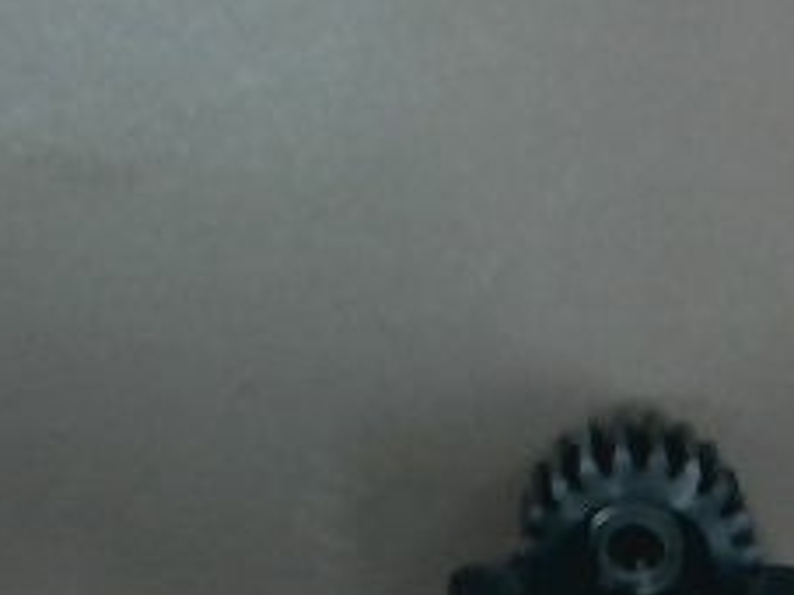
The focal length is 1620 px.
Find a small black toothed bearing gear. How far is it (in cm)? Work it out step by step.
Position in the image: (641, 554)
Edge pixels: (526, 540), (753, 540)
Size in the image = 753 - 526 = 227 px
True size ≈ 2.2 cm
Depth = focal length * true size / size in the image = 1620 * 2.2 / 227 = 15.7 cm
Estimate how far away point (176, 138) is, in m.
0.157
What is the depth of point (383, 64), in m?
0.155
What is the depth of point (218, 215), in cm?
15.8
